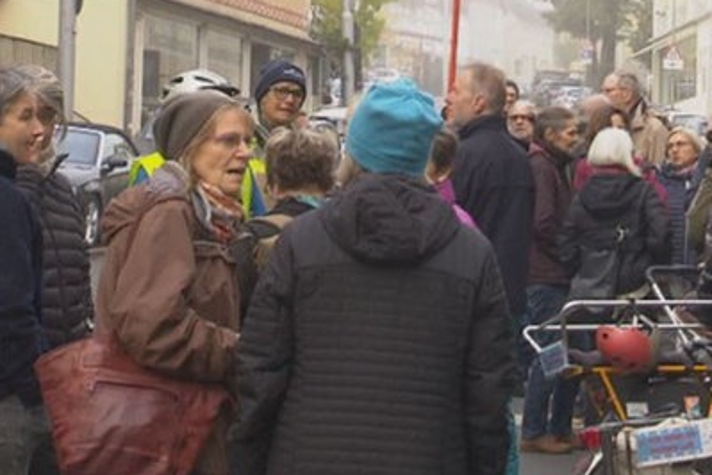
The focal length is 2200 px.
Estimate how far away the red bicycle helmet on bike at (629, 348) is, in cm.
770.7
